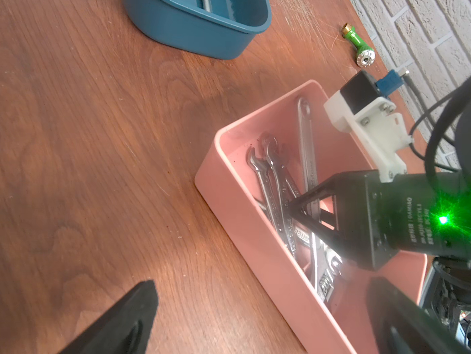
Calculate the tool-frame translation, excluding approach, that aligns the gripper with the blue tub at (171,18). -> 3.6 in to the left, 3.9 in up
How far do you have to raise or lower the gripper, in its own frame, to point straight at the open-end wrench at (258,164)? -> 1.7 in down
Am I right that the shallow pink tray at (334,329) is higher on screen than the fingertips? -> No
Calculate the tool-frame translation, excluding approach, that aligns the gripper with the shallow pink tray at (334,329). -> 2.0 in to the right, 3.7 in down
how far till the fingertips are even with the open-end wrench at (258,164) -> About 6.7 in
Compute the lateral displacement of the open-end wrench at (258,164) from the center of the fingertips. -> 0.3 in to the left
